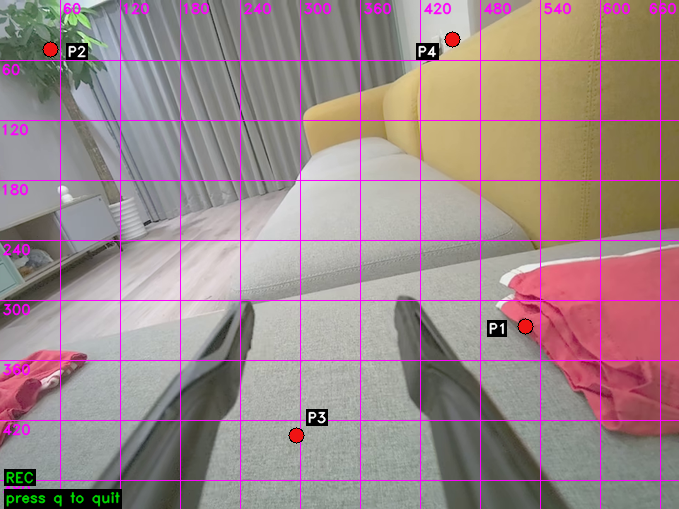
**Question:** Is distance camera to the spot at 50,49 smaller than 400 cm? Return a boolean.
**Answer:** true

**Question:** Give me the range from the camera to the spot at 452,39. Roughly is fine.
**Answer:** 183 cm

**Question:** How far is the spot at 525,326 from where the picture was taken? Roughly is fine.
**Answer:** 27 cm

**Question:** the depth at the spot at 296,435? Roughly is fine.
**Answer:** 22 cm

